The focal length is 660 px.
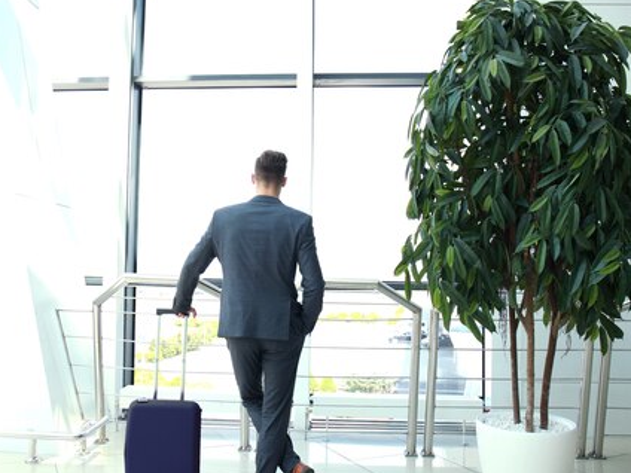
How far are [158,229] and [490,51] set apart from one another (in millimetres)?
3116

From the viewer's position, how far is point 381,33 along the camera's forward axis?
505cm

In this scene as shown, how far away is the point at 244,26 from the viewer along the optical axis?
5053 millimetres

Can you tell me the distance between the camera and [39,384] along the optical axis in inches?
139

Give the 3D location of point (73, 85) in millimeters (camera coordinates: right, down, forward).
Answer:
(-1880, -1175, 5004)

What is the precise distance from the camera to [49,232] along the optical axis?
3.80m

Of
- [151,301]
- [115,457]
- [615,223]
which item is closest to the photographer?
[615,223]

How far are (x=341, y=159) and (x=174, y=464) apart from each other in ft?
9.29

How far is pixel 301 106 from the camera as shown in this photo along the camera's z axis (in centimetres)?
483

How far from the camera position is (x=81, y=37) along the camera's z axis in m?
5.03

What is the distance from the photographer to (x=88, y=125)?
16.7 ft

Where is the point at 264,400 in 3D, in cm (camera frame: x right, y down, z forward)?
(-21, 67, 266)

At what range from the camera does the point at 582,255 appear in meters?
2.68

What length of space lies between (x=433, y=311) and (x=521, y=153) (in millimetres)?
1136

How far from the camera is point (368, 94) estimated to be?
5065 mm

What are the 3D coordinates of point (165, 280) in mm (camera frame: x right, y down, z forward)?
(-829, 243, 3595)

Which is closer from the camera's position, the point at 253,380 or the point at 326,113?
the point at 253,380

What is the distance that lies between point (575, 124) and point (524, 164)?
0.93 feet

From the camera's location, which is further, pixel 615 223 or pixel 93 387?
pixel 93 387

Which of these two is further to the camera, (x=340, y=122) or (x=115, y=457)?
(x=340, y=122)

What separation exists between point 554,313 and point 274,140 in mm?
2775

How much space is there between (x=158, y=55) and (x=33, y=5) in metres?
1.32

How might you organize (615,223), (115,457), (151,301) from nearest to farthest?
1. (615,223)
2. (115,457)
3. (151,301)
